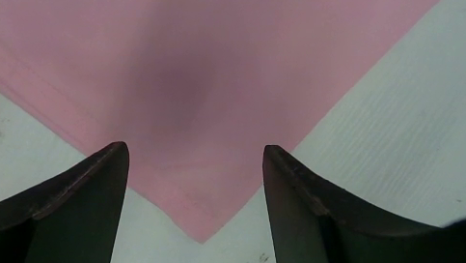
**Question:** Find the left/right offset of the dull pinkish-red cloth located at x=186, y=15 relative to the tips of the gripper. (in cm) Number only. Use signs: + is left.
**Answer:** 0.8

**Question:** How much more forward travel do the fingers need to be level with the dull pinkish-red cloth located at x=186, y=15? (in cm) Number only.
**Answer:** 9.6

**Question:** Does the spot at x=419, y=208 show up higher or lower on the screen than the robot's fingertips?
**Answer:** lower

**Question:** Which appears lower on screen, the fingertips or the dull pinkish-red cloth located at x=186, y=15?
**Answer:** the fingertips

